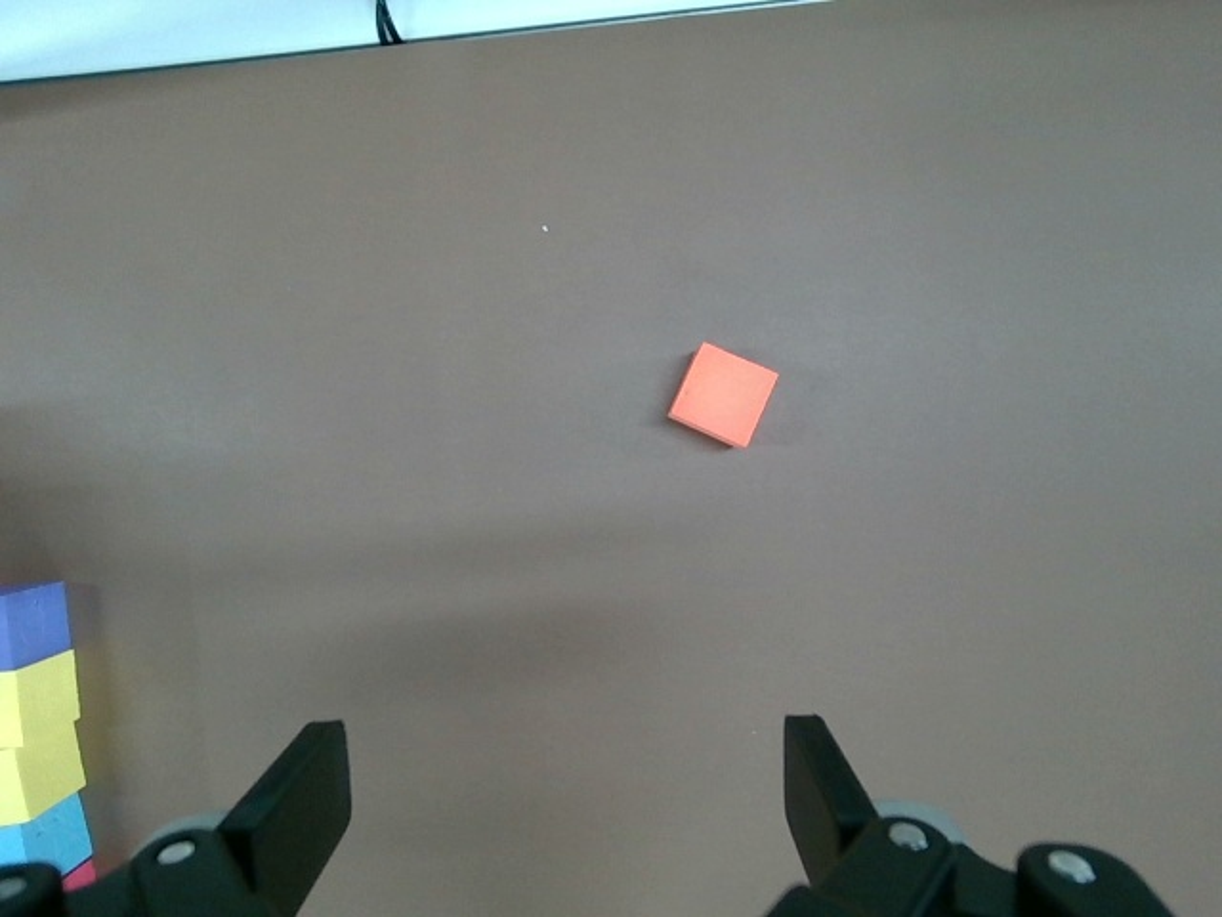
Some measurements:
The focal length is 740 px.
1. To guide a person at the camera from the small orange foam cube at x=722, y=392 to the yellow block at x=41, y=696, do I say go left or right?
left
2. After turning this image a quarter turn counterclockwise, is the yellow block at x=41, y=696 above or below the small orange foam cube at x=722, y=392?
below
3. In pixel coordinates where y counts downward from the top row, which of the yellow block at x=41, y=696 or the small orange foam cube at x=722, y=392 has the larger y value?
the yellow block
